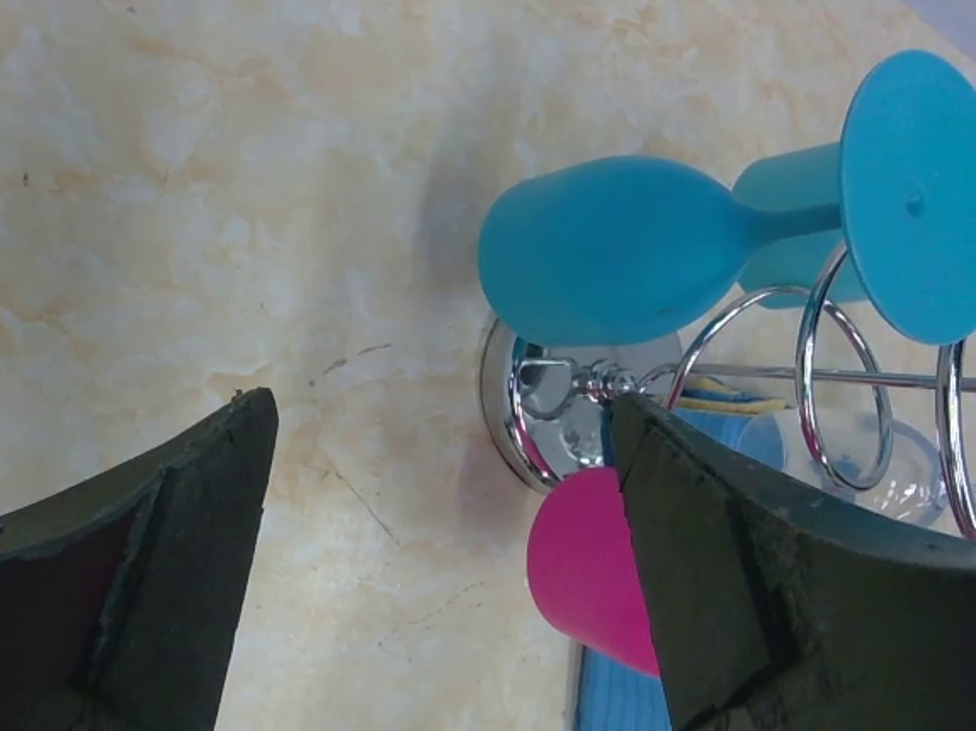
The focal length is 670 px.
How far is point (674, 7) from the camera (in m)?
0.463
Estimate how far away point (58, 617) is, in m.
0.067
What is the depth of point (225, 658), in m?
0.117
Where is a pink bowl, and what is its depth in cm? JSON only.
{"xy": [580, 561], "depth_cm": 27.4}
